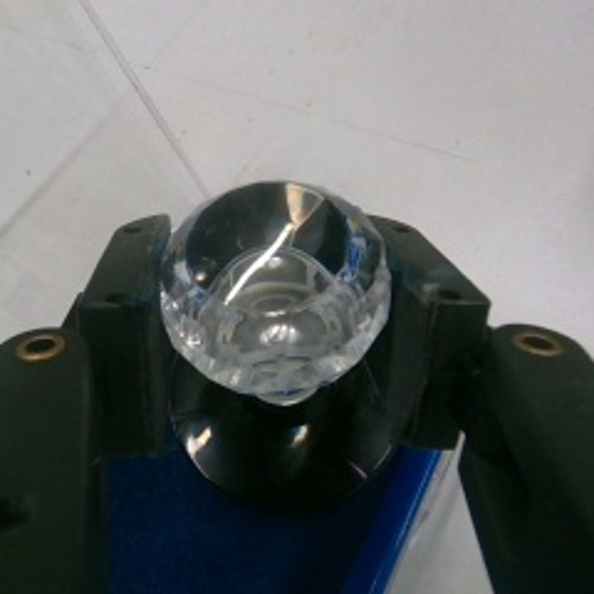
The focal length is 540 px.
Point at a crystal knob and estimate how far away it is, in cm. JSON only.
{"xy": [275, 278], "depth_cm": 8.5}
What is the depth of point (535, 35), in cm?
20.9
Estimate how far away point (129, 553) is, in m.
0.119
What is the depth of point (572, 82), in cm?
19.4
